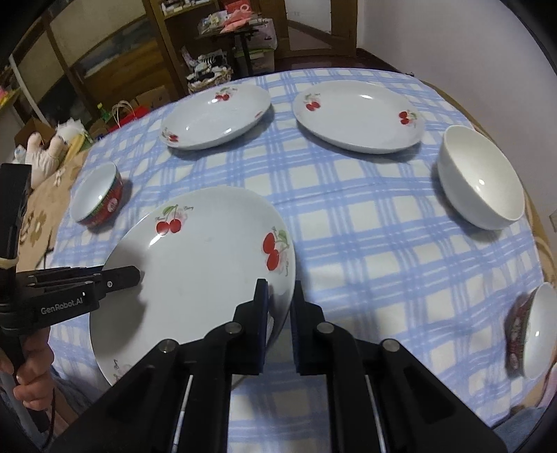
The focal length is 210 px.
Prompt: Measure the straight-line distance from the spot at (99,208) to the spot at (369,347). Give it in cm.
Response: 32.7

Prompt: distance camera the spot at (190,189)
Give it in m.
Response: 0.245

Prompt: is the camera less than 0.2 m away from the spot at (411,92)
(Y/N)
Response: N.

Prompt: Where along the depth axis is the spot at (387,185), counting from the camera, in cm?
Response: 20.8

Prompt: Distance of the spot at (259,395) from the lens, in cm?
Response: 14.1

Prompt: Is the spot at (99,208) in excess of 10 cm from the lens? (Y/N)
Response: Y.

